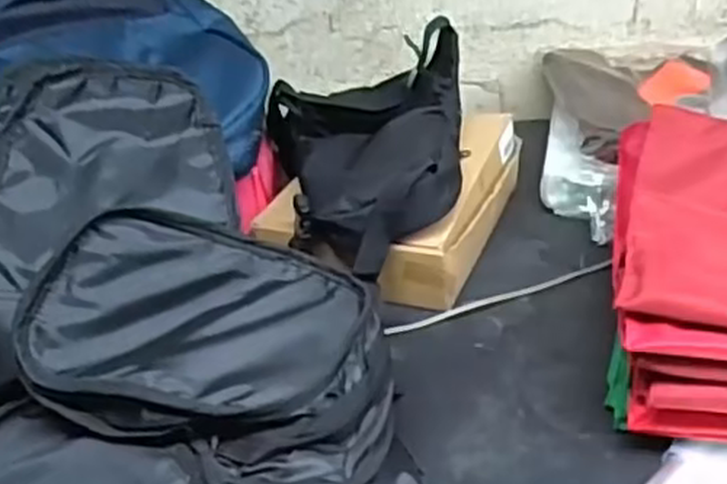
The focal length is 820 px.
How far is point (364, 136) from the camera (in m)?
0.773
